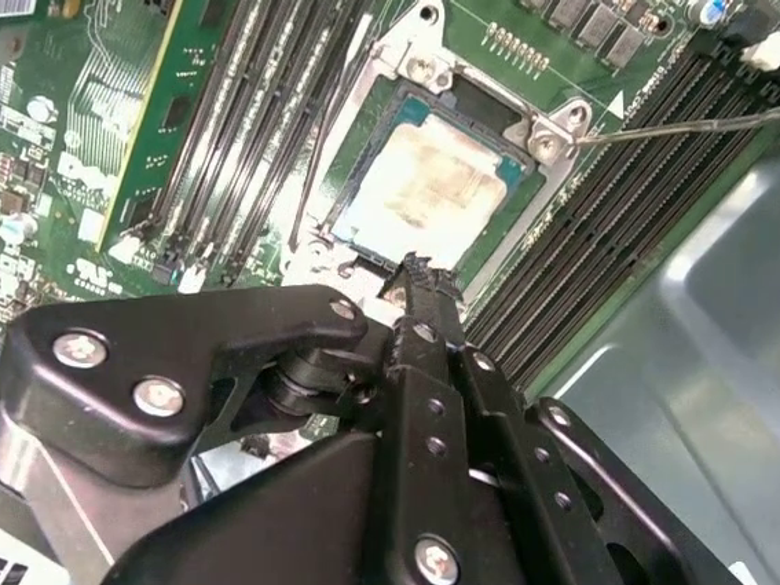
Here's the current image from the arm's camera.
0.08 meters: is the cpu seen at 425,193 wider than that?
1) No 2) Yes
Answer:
1)
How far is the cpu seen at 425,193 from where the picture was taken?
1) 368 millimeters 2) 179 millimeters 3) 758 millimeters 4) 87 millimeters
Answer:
2)
